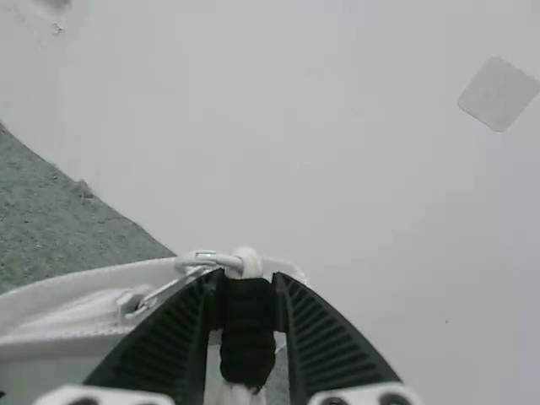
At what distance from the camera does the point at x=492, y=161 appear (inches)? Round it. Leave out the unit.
16
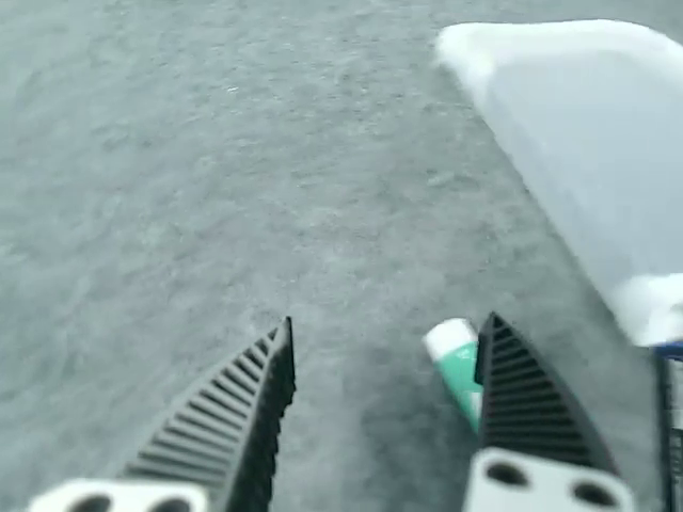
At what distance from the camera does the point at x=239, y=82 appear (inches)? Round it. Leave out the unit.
11
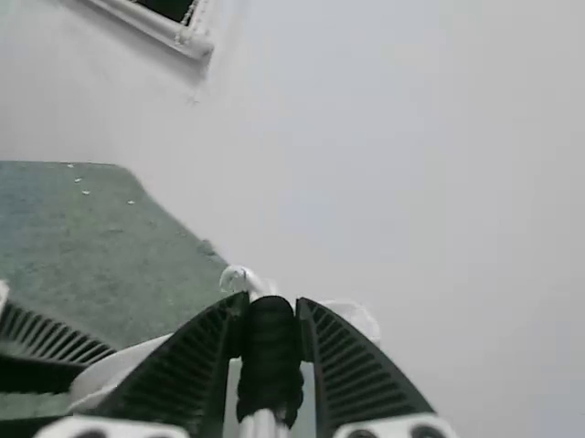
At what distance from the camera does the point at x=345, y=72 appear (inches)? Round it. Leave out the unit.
21
